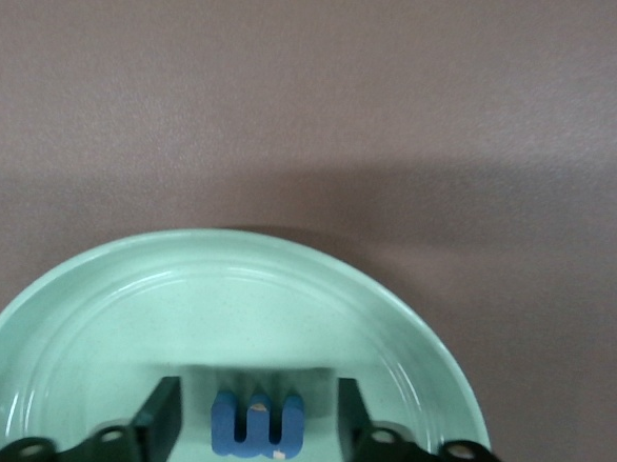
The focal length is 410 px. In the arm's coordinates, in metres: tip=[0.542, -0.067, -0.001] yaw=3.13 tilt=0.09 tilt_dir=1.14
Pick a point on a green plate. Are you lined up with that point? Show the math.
Green plate: pixel (101, 316)
Where the gripper would land: (257, 411)
Error right in the image ≈ -0.059 m
Error up in the image ≈ 0.040 m
Image right, in the arm's axes = (cos(yaw), sin(yaw)) = (cos(3.13), sin(3.13)) = (-1.000, 0.012)
Image up, in the arm's axes = (-sin(yaw), cos(yaw)) = (-0.012, -1.000)
Move = error right * image right + error up * image up = -0.059 * (-1.000, 0.012) + 0.040 * (-0.012, -1.000) = (0.059, -0.041) m
Target = tip + move = (0.542, -0.067) + (0.059, -0.041) = (0.601, -0.108) m
Distance to move = sqrt(0.059^2 + (-0.041)^2) = 0.072 m
Lined up (within 0.02 m)? 0.072 >= 0.02, so no
